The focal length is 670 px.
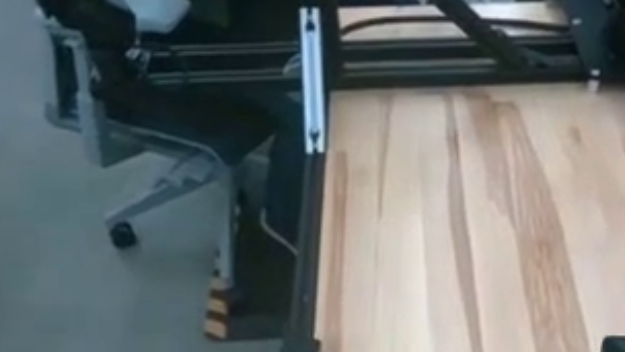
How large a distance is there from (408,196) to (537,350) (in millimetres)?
212

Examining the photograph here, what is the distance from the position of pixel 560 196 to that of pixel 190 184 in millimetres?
984

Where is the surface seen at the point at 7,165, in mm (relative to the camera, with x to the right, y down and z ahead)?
(-903, -23, 2137)

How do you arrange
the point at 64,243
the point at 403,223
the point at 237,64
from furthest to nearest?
1. the point at 64,243
2. the point at 237,64
3. the point at 403,223

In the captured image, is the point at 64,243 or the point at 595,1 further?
the point at 64,243

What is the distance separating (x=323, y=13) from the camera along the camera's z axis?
0.75 metres

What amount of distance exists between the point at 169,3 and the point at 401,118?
60.3 centimetres

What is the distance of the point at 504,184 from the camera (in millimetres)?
670

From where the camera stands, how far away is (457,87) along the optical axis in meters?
0.79

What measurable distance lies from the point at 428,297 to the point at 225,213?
110.6 cm

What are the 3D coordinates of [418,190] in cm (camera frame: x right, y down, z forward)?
(10.9, 1.5, 67.7)

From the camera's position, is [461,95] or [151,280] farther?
[151,280]

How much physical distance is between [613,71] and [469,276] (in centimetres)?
33.6

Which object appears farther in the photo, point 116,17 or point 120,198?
point 120,198

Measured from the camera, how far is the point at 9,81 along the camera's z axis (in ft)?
8.16

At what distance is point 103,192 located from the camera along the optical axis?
2000 mm

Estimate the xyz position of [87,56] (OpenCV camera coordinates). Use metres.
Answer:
(-0.255, -0.134, 0.825)

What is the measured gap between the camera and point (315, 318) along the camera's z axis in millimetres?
581

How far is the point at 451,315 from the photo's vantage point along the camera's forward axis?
0.56 metres

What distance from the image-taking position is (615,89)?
758 mm

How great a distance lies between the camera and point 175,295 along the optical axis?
1.69 m

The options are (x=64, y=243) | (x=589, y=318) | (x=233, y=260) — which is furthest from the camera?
(x=64, y=243)

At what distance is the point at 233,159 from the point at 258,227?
382 millimetres
